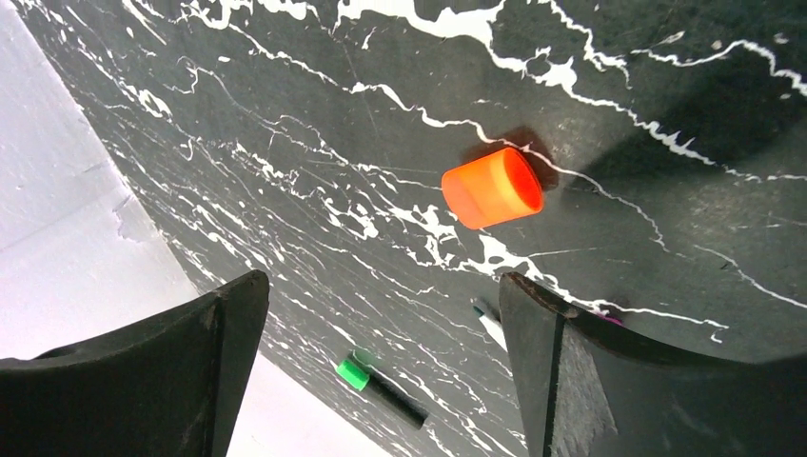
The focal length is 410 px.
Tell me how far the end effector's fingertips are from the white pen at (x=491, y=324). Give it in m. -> I estimate 0.097 m.
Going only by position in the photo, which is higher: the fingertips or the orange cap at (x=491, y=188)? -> The orange cap at (x=491, y=188) is higher in the photo.
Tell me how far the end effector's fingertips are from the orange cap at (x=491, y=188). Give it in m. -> I estimate 0.051 m.
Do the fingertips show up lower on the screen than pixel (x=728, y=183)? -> Yes.
